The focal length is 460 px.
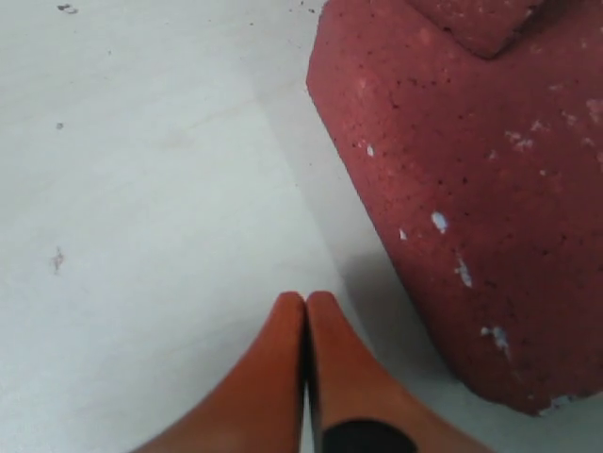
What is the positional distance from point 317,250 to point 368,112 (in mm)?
52

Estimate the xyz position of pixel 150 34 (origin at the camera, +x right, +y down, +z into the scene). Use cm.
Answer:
(-5.4, -6.2, 16.9)

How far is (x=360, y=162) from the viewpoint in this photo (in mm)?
142

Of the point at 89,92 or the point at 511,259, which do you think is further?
the point at 89,92

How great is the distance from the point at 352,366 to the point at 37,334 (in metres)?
0.104

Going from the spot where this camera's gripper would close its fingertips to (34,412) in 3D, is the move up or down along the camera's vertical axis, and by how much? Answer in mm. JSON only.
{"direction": "down", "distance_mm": 27}

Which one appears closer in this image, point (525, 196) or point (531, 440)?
point (525, 196)

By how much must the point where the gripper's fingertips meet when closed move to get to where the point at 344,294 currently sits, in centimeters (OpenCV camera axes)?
(1.3, -0.2, 3.3)

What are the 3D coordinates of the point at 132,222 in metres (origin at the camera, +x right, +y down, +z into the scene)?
(-0.054, 0.005, 0.151)

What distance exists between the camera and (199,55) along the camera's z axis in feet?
0.556

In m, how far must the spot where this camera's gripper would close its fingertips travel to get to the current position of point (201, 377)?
0.043

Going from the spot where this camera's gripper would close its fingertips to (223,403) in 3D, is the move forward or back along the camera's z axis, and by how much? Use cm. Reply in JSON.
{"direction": "back", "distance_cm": 5.0}

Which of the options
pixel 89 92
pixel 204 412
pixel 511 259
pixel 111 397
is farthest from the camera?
pixel 89 92

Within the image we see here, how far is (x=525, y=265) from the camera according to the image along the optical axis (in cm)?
11.2

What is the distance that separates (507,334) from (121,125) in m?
0.133

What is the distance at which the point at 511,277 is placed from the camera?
111mm

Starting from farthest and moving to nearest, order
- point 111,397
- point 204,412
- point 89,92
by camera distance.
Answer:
point 89,92 → point 111,397 → point 204,412

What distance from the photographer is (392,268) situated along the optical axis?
0.157m

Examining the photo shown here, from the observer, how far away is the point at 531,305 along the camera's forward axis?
0.110m

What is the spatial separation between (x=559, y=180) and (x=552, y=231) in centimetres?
1.4

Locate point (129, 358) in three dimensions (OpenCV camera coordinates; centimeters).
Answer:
(-5.1, 4.6, 14.0)

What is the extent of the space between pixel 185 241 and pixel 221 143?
3.6cm

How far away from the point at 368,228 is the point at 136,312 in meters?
0.080

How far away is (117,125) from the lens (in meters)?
0.159

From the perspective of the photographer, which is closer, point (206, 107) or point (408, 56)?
point (408, 56)

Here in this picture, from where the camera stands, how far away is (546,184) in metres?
0.118

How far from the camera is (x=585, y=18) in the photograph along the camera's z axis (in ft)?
0.445
